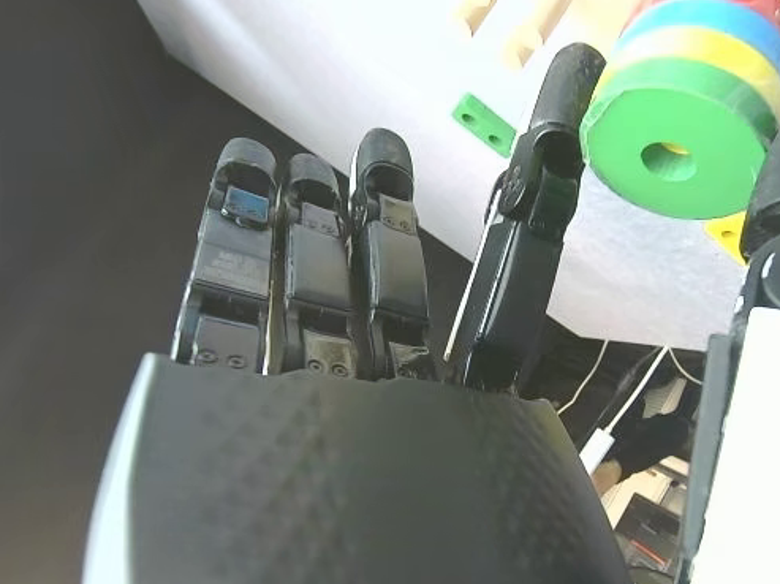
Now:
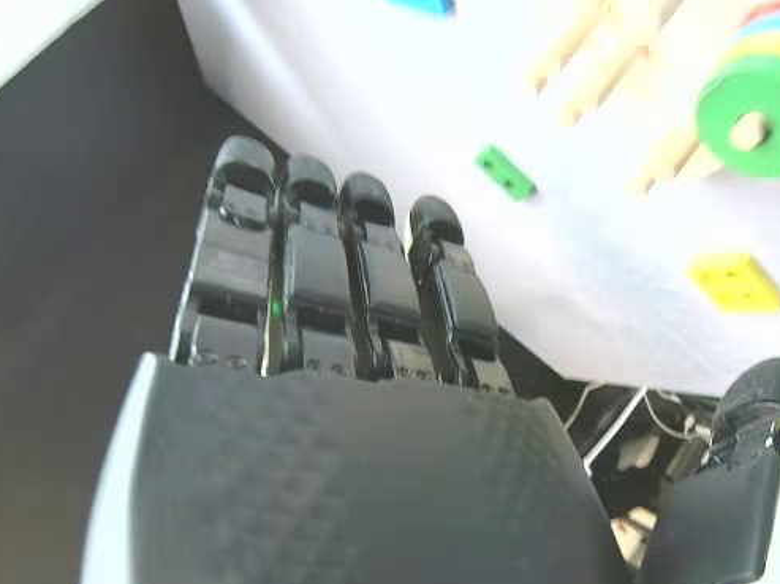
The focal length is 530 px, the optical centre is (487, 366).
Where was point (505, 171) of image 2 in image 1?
[488, 124]
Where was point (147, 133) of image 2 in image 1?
[108, 110]
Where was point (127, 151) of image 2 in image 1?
[89, 132]
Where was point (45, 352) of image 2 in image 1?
[34, 354]
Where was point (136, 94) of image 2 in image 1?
[88, 67]
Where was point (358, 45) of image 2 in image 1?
out of view
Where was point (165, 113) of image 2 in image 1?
[124, 85]
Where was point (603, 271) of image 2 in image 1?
[610, 229]
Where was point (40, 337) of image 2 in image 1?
[27, 339]
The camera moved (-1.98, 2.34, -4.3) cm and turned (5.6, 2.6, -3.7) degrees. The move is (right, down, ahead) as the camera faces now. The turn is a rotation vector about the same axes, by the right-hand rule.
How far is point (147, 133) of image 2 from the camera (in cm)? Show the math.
Same point in image 1: (108, 110)
Lens distortion: too large to triangulate
Depth by eye ≈ 60.6 cm
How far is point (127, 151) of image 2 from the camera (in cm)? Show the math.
Same point in image 1: (89, 132)
Lens distortion: too large to triangulate
Depth by eye ≈ 59.8 cm
